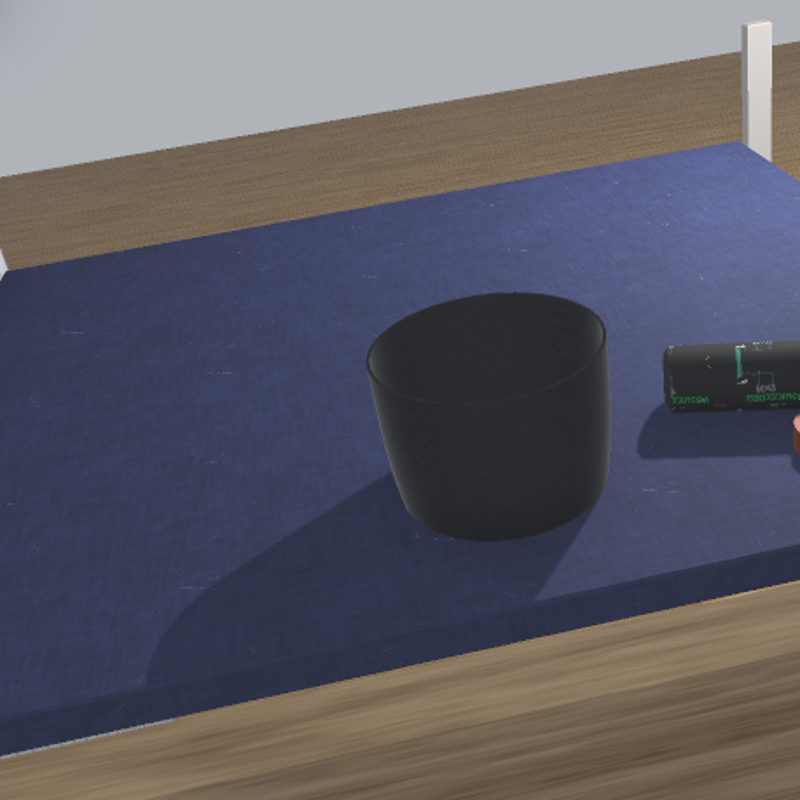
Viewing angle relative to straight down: 61 degrees
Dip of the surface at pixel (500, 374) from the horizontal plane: 86 degrees
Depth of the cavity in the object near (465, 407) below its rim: 10.9cm
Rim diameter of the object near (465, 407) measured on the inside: 16.3cm
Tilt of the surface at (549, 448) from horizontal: 88 degrees
